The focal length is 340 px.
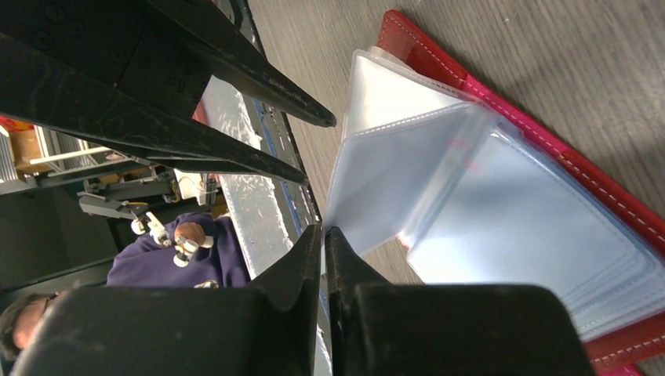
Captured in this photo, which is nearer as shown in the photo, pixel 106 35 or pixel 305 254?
pixel 305 254

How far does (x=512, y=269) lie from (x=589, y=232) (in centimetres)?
3.3

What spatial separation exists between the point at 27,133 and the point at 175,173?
10.708 feet

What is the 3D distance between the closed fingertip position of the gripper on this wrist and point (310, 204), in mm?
186

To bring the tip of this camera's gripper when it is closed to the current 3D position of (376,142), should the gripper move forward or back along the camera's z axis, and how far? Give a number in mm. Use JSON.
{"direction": "back", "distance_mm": 35}

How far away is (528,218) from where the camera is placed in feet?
0.376

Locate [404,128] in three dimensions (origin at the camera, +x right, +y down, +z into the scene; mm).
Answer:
(26, -22, 116)

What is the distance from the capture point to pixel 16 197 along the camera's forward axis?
3.300 metres

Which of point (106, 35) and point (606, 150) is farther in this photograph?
point (106, 35)

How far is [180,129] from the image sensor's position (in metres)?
0.132

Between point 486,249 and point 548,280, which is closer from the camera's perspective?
point 548,280

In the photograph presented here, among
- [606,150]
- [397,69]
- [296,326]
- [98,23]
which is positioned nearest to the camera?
[296,326]

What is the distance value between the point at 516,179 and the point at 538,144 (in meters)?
0.013

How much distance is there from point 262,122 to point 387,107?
0.250m

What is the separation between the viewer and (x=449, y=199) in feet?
0.478

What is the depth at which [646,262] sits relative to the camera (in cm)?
8.8

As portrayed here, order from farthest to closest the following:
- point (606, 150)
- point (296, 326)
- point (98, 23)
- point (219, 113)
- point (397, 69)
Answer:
1. point (219, 113)
2. point (397, 69)
3. point (98, 23)
4. point (606, 150)
5. point (296, 326)

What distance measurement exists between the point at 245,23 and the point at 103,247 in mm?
4171

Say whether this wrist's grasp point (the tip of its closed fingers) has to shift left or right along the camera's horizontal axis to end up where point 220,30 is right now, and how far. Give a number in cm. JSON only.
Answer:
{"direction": "left", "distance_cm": 4.0}

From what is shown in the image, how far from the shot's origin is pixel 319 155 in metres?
0.282

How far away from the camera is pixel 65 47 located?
4.68 inches

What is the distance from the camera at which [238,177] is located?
60.4cm

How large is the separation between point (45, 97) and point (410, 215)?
0.486 feet

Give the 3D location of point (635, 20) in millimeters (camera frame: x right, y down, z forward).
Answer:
(78, -43, 85)

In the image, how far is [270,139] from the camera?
38.7cm

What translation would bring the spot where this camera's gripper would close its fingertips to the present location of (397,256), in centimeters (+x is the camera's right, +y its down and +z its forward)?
(4.7, 2.3, 6.6)

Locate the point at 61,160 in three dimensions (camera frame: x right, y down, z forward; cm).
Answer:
(-267.8, -31.4, 336.6)
